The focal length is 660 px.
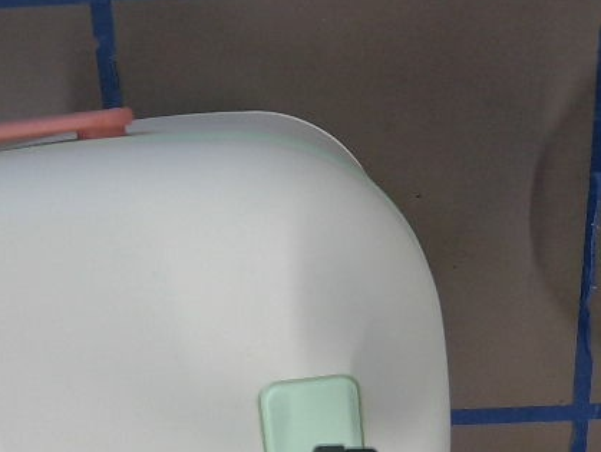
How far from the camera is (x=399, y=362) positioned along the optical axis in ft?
0.58

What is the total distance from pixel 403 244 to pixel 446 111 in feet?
0.56

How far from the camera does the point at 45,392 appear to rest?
0.17 m

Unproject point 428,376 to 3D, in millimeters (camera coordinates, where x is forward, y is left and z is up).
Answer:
(182, -35, -42)

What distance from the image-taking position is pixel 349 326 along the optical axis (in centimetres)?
17.3

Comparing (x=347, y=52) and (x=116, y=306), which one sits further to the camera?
(x=347, y=52)

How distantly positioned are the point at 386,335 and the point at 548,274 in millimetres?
205

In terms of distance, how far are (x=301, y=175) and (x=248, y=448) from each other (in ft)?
0.24

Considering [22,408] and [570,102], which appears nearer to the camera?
[22,408]

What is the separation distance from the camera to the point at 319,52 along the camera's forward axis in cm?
32.3

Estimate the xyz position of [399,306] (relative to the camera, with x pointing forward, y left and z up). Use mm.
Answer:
(176, -26, -21)

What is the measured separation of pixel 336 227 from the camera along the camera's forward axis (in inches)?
6.73

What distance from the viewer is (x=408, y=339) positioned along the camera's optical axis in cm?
17.8

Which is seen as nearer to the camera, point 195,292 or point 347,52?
point 195,292

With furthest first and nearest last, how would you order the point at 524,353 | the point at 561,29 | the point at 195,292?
the point at 524,353 > the point at 561,29 > the point at 195,292

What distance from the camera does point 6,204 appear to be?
0.17 meters

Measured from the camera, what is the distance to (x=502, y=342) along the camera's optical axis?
1.182 ft

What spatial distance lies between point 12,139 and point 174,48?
141mm

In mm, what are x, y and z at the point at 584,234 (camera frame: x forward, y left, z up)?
(344, -148, -5)

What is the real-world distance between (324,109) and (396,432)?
18.8 cm

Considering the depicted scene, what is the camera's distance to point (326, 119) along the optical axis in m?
0.33

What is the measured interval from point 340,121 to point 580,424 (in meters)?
0.22

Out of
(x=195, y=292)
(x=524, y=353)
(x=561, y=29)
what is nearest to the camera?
(x=195, y=292)
